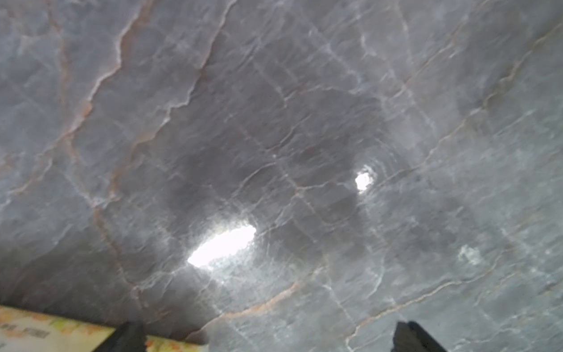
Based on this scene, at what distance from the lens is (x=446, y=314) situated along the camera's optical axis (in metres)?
0.129

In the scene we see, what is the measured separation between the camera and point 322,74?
0.094 metres

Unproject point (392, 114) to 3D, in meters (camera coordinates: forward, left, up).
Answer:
(0.100, -0.036, 0.019)

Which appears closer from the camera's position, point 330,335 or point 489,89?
point 489,89

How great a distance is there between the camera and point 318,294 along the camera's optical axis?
121 millimetres

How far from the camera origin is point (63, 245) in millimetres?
105

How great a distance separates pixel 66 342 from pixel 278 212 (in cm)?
9.0

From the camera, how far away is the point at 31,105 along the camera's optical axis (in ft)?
0.293

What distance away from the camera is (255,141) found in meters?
0.099

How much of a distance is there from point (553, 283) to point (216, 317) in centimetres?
13.7

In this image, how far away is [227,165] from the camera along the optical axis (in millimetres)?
101

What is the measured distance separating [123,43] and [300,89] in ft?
0.179

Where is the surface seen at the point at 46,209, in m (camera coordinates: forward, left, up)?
(0.100, 0.082, -0.011)

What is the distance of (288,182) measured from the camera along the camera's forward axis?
10.5 cm

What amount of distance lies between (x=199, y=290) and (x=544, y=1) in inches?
5.66

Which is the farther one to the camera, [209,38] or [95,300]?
[95,300]

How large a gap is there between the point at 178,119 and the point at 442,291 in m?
0.118

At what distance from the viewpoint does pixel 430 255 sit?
4.69 inches

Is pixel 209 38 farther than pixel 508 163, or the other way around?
pixel 508 163

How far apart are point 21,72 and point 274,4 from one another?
3.11 inches

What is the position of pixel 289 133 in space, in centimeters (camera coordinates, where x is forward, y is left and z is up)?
(9.9, -0.2, 1.3)
